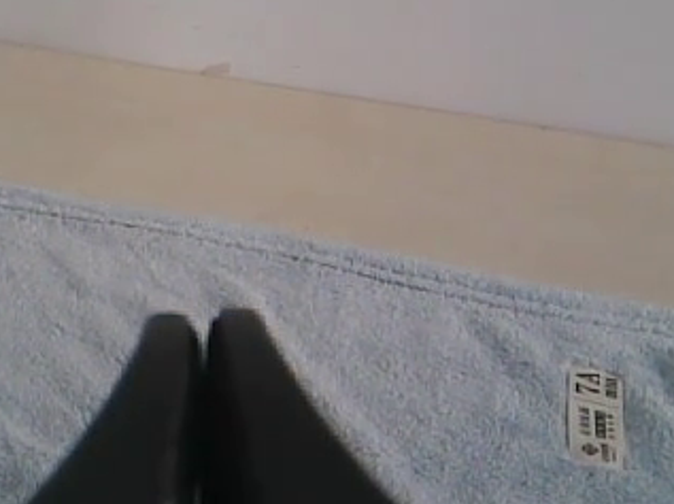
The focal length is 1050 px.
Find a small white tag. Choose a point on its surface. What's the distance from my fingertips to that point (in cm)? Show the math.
Where the fingertips would meet: at (206, 389), depth ≈ 12.0 cm
Small white tag: at (594, 400), depth ≈ 43.3 cm
Ahead = object depth − fingertip depth = 43.3 − 12.0 = 31.3 cm
Right of the fingertips ≈ 15.8 cm
Down from the fingertips ≈ 8.7 cm
Straight-line distance = √(ahead² + right² + down²) = √(31.3² + 15.8² + 8.7²) = 36.1 cm
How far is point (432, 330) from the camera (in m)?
0.468
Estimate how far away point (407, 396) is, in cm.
43.2
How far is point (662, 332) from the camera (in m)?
0.474
